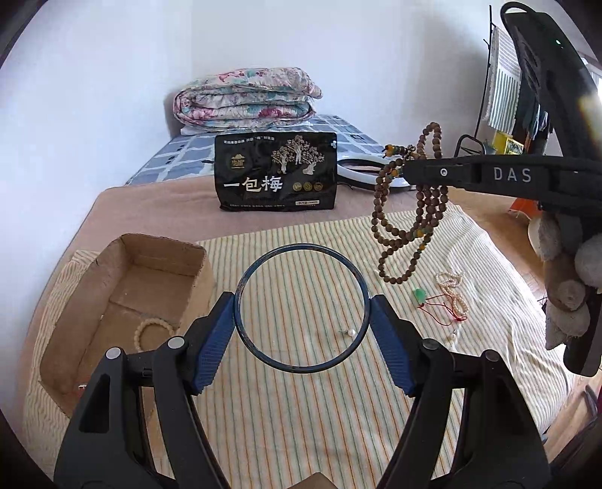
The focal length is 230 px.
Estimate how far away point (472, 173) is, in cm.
8.7
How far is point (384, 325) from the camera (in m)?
0.09
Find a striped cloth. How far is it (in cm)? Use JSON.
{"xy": [301, 413], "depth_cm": 18.1}
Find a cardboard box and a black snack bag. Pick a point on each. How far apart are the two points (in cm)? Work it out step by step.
Cardboard box: pixel (124, 301), depth ≈ 25.0 cm
Black snack bag: pixel (276, 171), depth ≈ 43.2 cm
Gap in the image plane ≈ 29.8 cm
Depth gap = 43.2 - 25.0 = 18.2 cm
Straight-line distance = √(gap in the image plane² + depth gap²) = √(29.8² + 18.2²) = 34.9 cm
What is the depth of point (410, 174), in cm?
15.4
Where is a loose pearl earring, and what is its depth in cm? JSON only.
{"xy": [350, 332], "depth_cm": 25.4}
